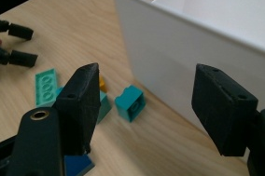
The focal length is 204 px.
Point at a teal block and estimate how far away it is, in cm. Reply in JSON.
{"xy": [130, 103], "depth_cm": 23.3}
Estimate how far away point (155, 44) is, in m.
0.180
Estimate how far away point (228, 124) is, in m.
0.073
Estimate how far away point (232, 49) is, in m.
0.117
